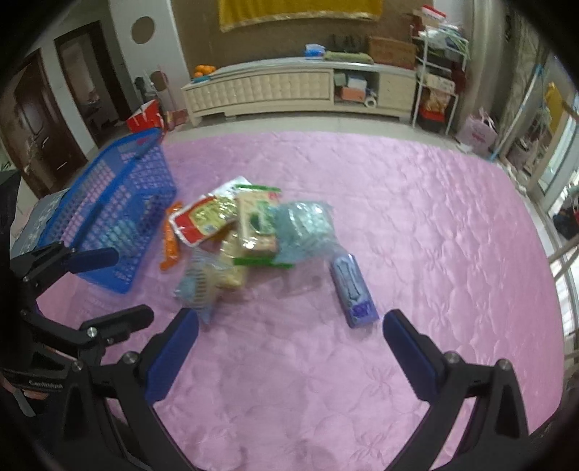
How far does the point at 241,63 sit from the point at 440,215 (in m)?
1.868

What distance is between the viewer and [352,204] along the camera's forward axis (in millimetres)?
300

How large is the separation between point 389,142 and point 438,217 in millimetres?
204

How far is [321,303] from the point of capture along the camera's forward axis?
227 mm

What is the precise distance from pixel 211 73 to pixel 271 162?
1.546m

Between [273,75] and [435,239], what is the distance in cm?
148.7

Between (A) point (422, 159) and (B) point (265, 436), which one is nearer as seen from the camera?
(B) point (265, 436)

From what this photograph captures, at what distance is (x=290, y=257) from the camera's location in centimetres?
22.7

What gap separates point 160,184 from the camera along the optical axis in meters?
0.306

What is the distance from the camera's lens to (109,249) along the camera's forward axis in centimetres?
14.9

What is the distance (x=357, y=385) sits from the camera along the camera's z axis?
0.174m

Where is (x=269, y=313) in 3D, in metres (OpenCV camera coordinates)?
(-0.023, 0.071, 0.226)

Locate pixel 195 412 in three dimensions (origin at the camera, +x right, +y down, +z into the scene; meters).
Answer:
(-0.099, 0.172, 0.165)

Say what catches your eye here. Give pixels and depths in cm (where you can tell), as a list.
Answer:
- long cream sideboard (289, 90): 126.0 cm
- yellow wall cloth (300, 9)

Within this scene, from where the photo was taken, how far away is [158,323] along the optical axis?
0.224 meters

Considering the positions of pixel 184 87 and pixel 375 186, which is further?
pixel 184 87

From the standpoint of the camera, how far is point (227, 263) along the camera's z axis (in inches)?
9.58

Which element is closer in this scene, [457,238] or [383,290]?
[383,290]
